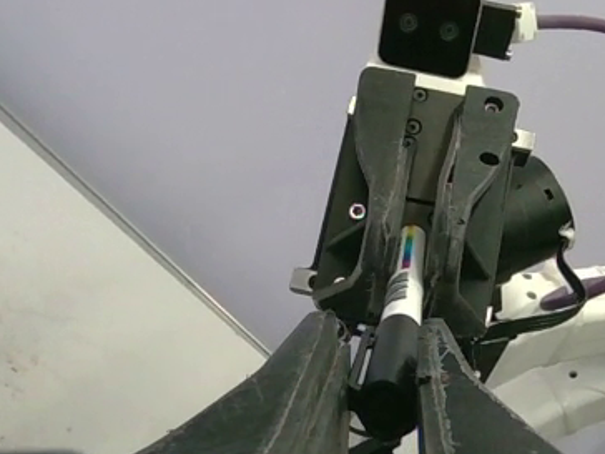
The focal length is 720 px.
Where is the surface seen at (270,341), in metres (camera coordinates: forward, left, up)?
(0.917, 0.037, -0.145)

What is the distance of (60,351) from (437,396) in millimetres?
608

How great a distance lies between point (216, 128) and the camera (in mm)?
880

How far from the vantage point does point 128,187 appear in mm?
932

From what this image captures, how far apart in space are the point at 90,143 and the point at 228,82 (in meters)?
0.200

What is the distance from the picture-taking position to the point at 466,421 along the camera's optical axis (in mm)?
86

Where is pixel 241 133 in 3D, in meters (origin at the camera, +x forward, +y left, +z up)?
(0.872, 0.067, 0.109)

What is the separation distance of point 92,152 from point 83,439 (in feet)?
1.442

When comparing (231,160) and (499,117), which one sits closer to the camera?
(499,117)

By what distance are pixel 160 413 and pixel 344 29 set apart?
17.68 inches

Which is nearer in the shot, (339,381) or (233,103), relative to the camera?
(339,381)

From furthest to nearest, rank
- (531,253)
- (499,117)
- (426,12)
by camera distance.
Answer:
(531,253)
(426,12)
(499,117)

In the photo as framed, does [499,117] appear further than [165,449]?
Yes

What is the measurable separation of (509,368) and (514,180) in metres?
0.130

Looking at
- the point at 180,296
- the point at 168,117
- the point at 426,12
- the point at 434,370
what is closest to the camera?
the point at 434,370

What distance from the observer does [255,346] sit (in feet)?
2.767

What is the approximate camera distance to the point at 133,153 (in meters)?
0.921

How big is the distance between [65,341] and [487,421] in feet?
2.064

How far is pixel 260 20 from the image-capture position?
0.837 m

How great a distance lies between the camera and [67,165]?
94.8 centimetres

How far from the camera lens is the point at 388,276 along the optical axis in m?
0.203

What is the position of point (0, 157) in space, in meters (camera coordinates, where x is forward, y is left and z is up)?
(0.815, 0.315, 0.073)

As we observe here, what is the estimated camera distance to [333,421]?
0.342ft
